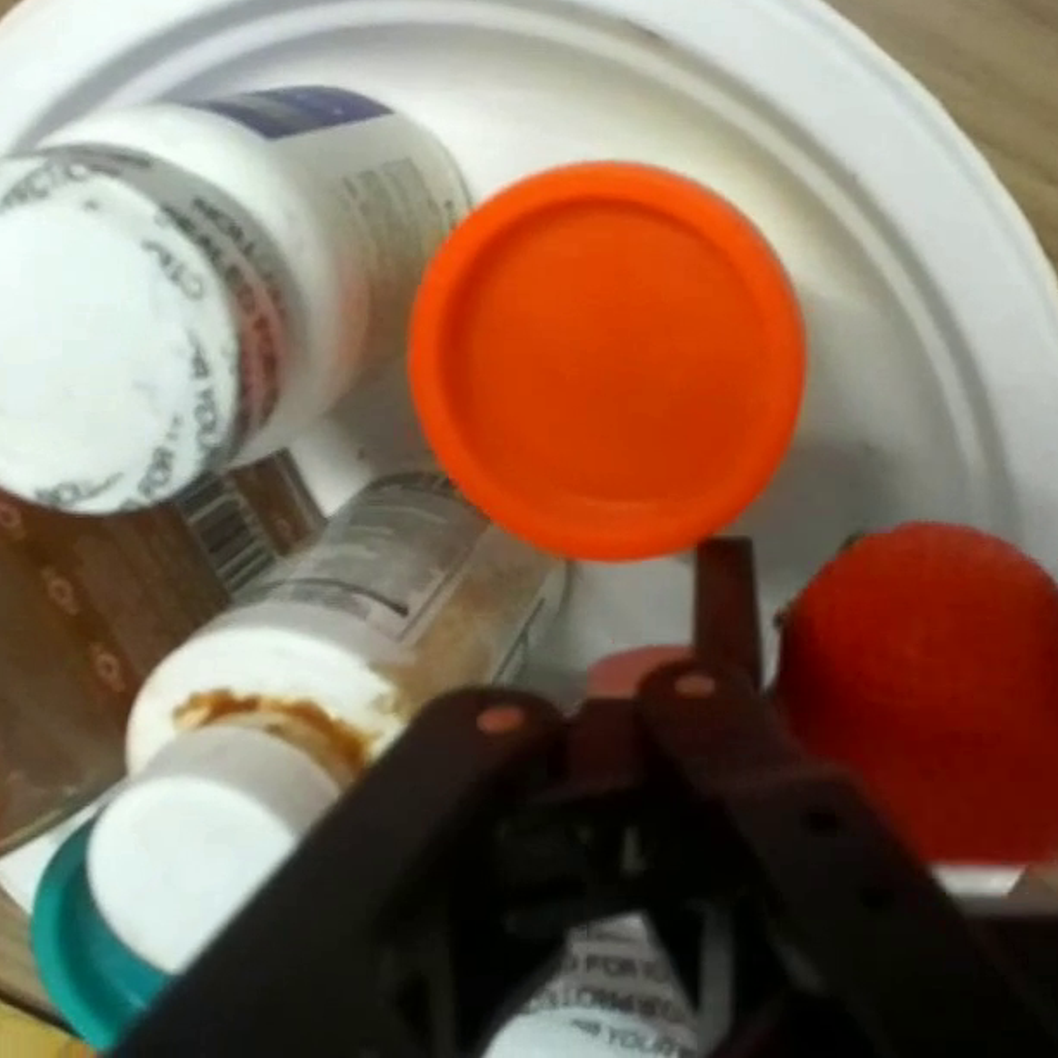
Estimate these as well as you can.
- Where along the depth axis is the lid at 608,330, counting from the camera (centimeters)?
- 15.9 cm.
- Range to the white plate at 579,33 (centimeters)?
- Around 18.7 cm.
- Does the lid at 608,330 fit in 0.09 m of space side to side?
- Yep
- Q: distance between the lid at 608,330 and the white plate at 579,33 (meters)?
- I'd say 0.055 m.
